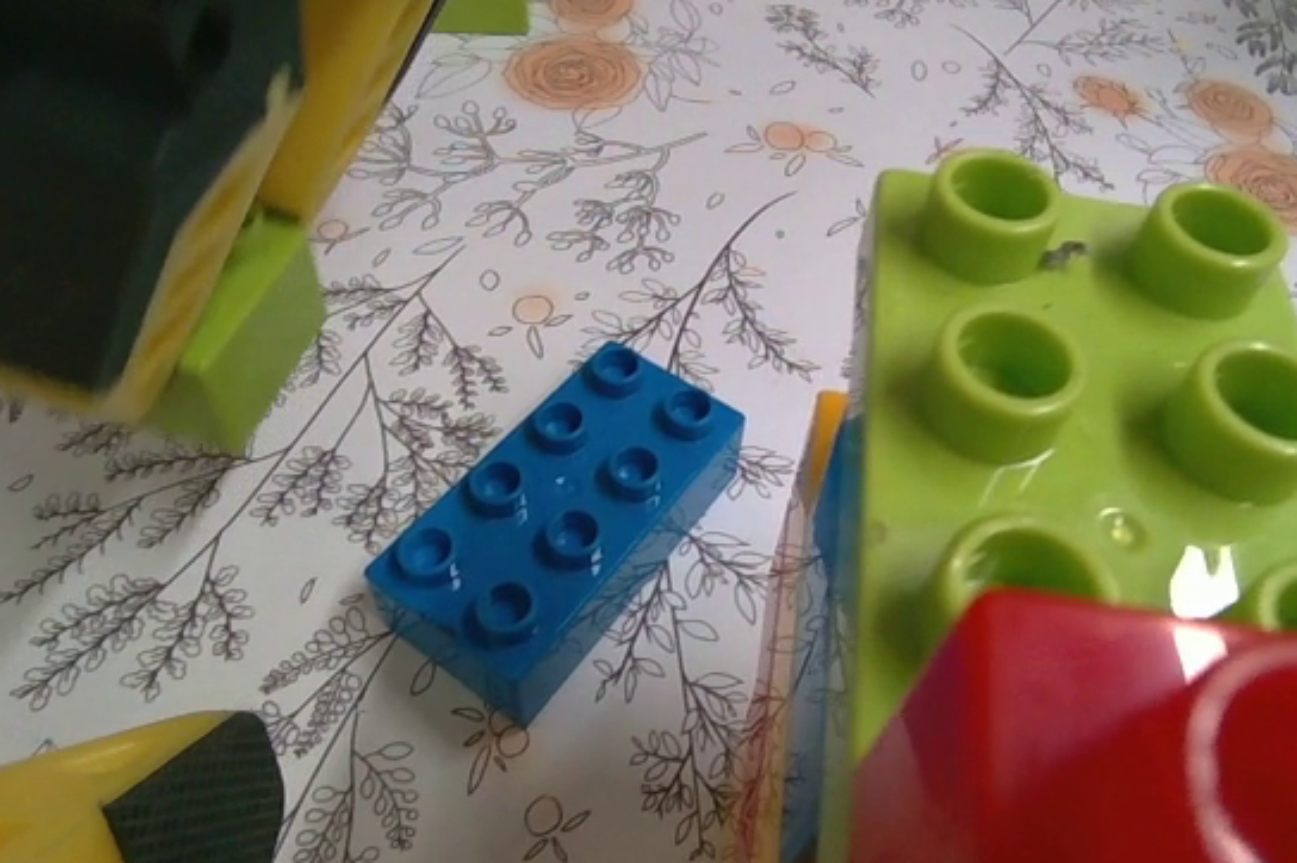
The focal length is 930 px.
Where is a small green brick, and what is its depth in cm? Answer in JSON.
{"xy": [261, 318], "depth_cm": 13.6}
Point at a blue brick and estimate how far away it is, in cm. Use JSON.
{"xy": [511, 578], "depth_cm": 14.1}
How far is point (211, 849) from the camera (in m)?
0.08
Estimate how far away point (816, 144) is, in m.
0.26
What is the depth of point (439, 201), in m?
0.23
